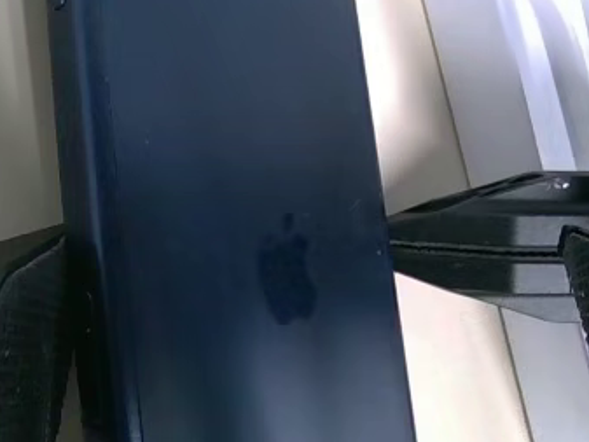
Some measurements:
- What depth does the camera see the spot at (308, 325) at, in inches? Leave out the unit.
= 4.9
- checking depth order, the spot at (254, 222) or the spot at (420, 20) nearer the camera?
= spot at (254, 222)
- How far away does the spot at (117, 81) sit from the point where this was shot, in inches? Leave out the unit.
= 3.6
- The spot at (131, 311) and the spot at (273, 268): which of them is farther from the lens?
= spot at (273, 268)
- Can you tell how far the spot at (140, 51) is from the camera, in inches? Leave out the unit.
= 3.8
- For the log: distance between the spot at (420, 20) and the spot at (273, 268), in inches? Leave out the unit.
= 4.4
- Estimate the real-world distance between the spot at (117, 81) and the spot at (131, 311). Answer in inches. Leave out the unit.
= 1.2
